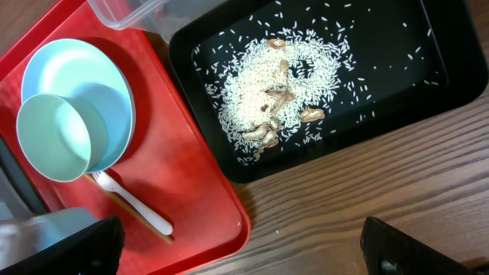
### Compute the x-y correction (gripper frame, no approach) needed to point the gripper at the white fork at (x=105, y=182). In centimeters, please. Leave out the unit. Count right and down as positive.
-20.5, 14.4

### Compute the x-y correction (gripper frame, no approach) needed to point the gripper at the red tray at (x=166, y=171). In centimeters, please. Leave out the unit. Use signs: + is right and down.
-10.8, 11.9

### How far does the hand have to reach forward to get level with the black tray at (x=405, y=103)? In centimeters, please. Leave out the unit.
18.8

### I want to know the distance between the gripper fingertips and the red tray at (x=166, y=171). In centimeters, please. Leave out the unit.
27.8

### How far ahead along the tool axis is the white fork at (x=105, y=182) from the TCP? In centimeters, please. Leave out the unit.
23.4

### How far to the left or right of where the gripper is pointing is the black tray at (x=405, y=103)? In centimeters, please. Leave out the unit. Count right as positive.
17.7

